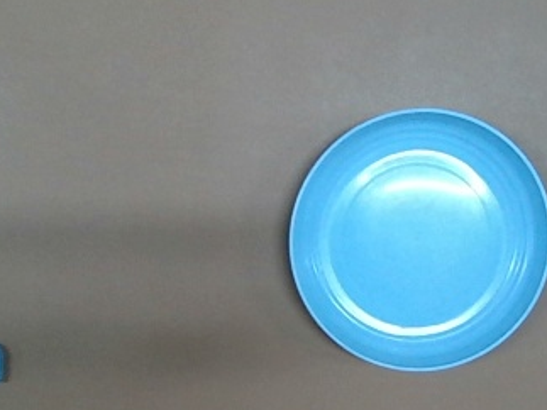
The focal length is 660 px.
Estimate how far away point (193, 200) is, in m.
0.51
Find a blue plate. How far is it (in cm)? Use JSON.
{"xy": [424, 229], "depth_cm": 50.5}
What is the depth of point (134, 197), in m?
0.51
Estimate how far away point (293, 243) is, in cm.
48.8
